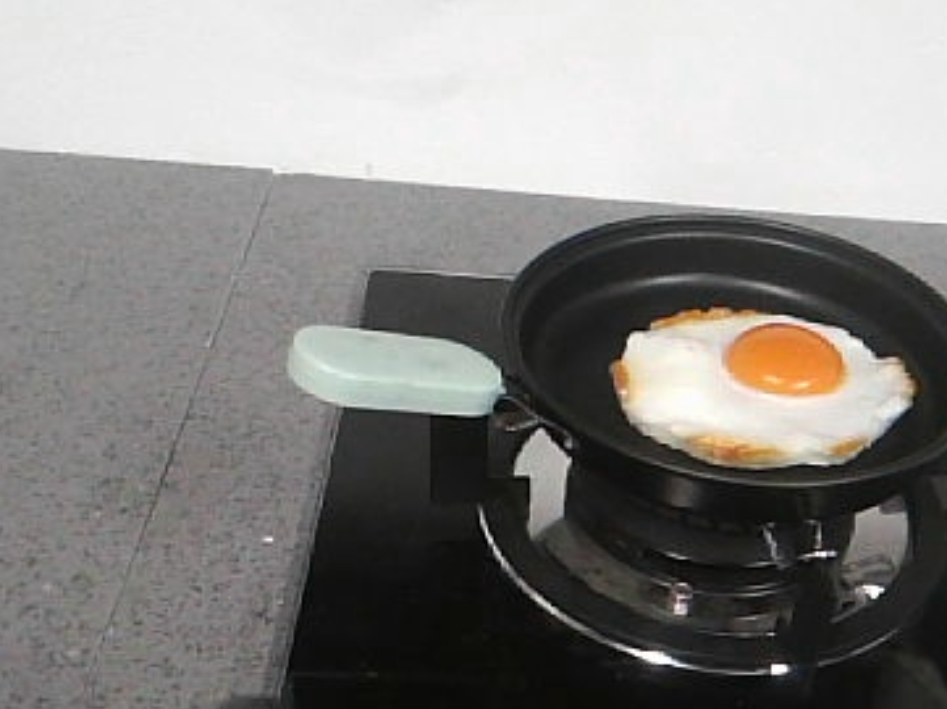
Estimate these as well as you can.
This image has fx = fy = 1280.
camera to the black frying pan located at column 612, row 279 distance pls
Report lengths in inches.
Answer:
19.0 in from the camera.
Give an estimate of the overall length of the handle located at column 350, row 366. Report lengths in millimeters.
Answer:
Best guess, 63 mm.
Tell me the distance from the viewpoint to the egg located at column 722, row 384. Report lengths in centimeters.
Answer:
I'd say 43.2 cm.
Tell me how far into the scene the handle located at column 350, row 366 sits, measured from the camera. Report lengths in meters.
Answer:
The depth is 0.350 m.
